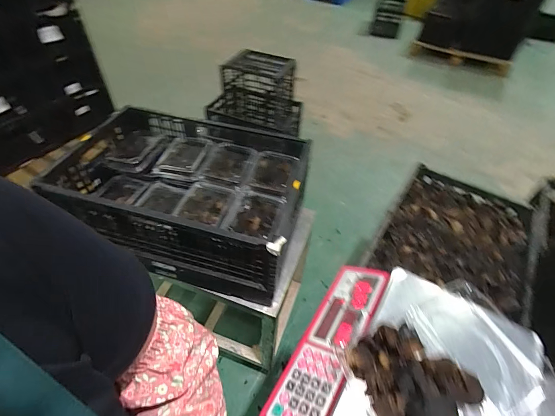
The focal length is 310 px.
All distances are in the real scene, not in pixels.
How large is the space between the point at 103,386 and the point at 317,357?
1.128 ft

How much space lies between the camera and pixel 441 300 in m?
0.48

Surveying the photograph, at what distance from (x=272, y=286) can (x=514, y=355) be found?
1.498 ft

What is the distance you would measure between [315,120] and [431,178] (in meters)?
1.52

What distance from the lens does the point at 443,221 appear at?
0.88m

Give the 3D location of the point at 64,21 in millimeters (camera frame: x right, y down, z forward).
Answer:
(-1220, -1068, 1786)

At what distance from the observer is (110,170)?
912 millimetres

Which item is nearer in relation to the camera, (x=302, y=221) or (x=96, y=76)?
(x=302, y=221)

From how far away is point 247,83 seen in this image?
6.682ft

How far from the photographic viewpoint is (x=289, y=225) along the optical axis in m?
0.87

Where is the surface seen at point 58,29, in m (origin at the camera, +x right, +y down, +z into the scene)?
(-1.235, -1.007, 1.762)

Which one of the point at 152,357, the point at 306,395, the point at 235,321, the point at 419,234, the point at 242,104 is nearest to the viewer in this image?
the point at 152,357

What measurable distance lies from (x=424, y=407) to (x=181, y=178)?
0.75 meters

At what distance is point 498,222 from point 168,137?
3.353ft

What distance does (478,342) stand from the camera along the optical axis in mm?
448

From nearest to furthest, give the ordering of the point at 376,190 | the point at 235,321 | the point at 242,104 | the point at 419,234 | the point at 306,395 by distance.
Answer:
the point at 306,395, the point at 419,234, the point at 235,321, the point at 376,190, the point at 242,104

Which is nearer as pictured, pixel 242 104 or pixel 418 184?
pixel 418 184

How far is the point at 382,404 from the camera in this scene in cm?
37.9

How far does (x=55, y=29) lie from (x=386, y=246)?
2.09 metres

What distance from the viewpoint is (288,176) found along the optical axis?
84.7 cm

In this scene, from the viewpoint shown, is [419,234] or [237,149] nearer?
[419,234]

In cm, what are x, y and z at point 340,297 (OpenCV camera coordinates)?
(11.2, 15.9, 55.6)

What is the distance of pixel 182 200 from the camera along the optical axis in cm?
80.9
